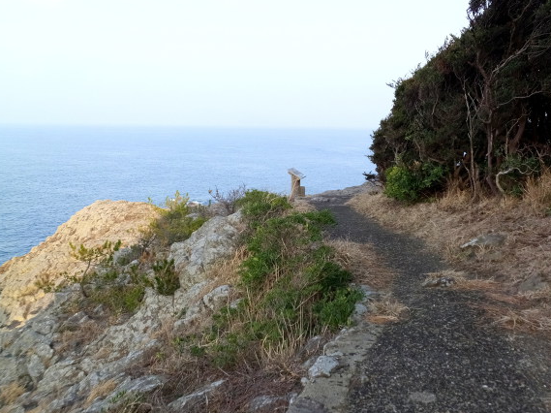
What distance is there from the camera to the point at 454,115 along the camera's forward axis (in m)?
8.67

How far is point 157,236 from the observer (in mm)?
10815

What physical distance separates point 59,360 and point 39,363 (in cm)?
40

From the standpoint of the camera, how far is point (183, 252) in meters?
8.48

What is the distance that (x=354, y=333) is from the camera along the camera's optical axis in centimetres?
389

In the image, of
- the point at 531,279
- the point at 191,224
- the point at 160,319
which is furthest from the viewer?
the point at 191,224

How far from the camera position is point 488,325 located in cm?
385

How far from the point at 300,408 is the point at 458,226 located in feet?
18.3

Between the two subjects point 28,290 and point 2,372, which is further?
point 28,290

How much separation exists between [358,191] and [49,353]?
14.0m

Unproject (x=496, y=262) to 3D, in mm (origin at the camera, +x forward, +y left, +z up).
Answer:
(5450, -3082, -777)

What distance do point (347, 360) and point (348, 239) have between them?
434 centimetres

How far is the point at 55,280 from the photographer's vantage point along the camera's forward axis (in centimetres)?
1043

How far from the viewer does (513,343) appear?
11.4 ft

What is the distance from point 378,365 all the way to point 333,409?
0.67 meters

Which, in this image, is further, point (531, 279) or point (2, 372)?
point (2, 372)

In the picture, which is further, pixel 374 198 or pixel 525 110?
pixel 374 198

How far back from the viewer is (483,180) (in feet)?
28.2

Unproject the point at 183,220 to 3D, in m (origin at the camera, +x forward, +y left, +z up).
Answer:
(10.76, 2.48, -0.38)

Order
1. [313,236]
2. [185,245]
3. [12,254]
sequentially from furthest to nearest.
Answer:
[12,254] → [185,245] → [313,236]

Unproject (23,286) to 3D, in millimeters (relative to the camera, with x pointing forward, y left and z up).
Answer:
(10896, 6822, -2167)

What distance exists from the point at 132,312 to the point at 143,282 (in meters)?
0.64

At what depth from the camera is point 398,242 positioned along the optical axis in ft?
24.9
